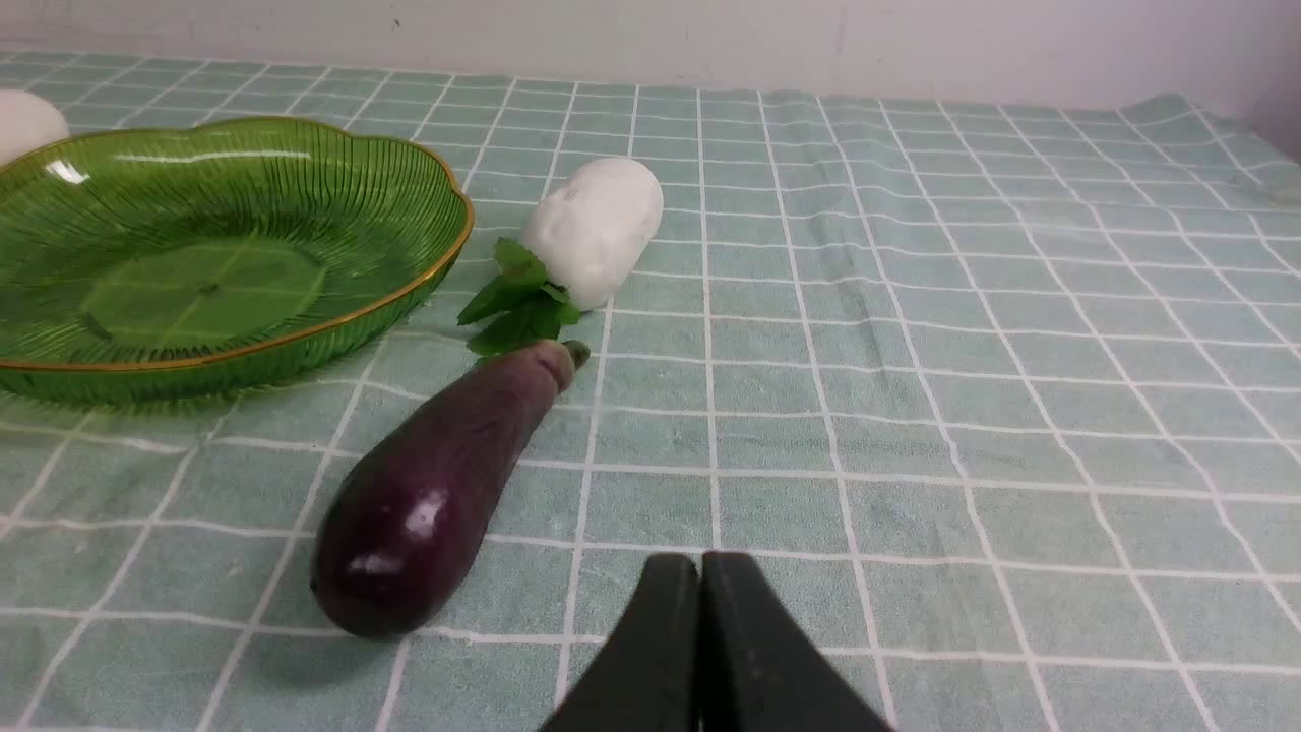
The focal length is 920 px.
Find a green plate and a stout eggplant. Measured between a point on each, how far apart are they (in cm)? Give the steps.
Green plate: pixel (219, 247), depth: about 47.3 cm
Stout eggplant: pixel (399, 537), depth: about 26.1 cm
Offset in the image plane: about 19.1 cm
Depth offset = 47.3 - 26.1 = 21.2 cm
Straight-line distance = sqrt(offset in the image plane^2 + depth offset^2) = sqrt(19.1^2 + 21.2^2) = 28.5 cm
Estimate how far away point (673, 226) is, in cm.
52.6
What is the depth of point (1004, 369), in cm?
42.1
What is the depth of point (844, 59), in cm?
71.6
